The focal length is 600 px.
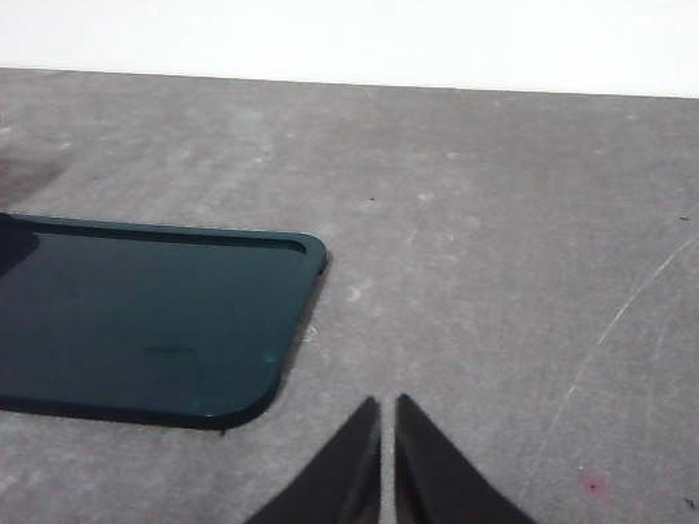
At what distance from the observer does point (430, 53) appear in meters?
0.67

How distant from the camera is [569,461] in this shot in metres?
0.25

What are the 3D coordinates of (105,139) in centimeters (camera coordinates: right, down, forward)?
(-22.4, -11.3, 57.6)

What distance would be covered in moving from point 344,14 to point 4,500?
57.0 centimetres

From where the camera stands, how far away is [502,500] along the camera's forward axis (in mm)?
81

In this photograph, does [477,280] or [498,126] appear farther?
[498,126]

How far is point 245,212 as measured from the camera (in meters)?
0.45

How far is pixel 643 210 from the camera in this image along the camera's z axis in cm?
43.3

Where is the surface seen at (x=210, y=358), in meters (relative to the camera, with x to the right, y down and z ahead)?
(-0.070, 0.048, 0.309)

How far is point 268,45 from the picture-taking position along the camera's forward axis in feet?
2.30

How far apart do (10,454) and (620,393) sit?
0.27 m

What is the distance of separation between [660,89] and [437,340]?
1.589 feet

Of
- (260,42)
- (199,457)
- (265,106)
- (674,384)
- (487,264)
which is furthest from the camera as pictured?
(260,42)

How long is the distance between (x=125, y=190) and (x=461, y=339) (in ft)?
0.99

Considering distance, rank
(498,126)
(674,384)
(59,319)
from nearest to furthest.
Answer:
1. (674,384)
2. (59,319)
3. (498,126)

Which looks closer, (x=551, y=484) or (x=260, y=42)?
(x=551, y=484)

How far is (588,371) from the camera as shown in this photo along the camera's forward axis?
294 mm

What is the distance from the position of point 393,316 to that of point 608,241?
0.546 feet

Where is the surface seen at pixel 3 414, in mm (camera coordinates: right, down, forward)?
(-158, 70, 287)

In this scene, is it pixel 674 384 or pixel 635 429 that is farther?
pixel 674 384

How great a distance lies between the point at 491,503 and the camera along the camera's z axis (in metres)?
0.08

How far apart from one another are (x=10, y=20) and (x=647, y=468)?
820 mm

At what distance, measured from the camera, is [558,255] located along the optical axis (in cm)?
38.5
